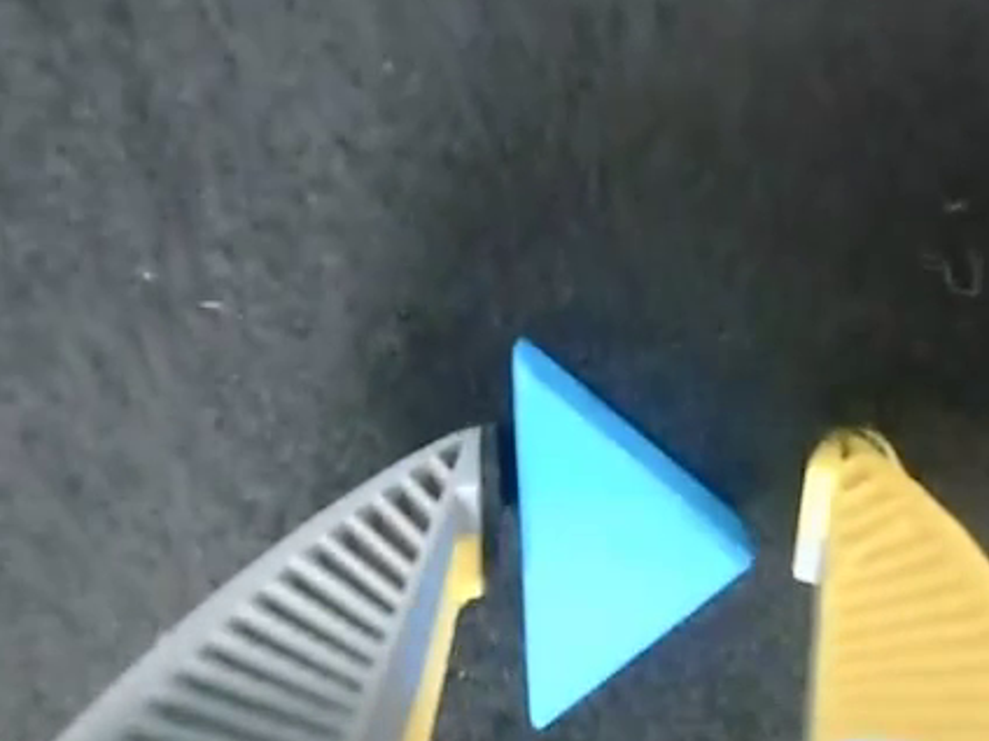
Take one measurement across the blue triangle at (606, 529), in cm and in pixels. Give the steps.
True span ≈ 2.4 cm
Opposite edges: (519, 534), (741, 523)
Apparent span = √((741 − 519)² + (534 − 523)²) = 222 px
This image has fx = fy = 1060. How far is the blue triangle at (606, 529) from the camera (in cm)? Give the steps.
Depth = focal length × true span / apparent span = 1060 × 2.4 / 222 = 11.5 cm
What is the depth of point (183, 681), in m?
0.09
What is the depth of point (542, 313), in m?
0.10
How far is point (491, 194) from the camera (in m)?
0.10
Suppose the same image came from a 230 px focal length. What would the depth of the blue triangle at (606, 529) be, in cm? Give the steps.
Depth = focal length × true span / apparent span = 230 × 2.4 / 222 = 2.5 cm
